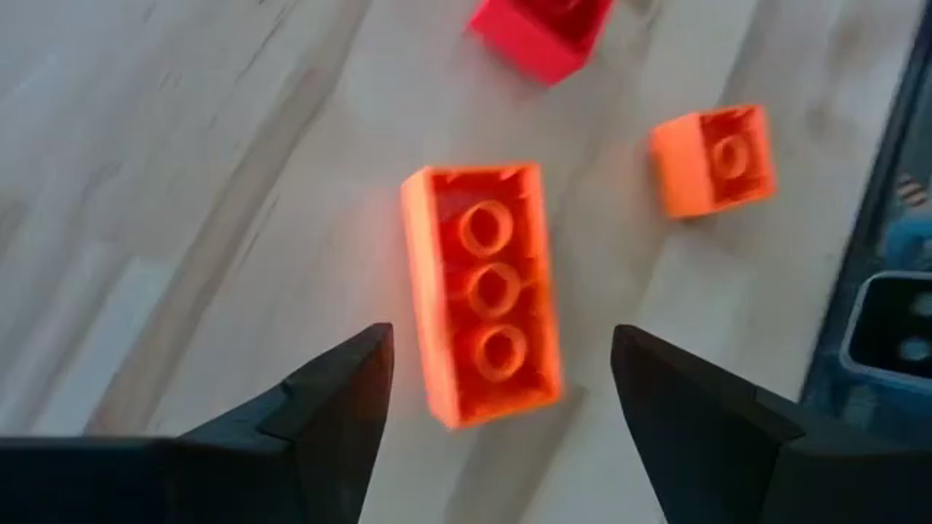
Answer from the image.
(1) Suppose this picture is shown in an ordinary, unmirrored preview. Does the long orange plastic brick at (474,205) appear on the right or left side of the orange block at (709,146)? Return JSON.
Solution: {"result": "left"}
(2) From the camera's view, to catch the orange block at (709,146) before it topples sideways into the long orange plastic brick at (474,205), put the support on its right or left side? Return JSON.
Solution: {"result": "left"}
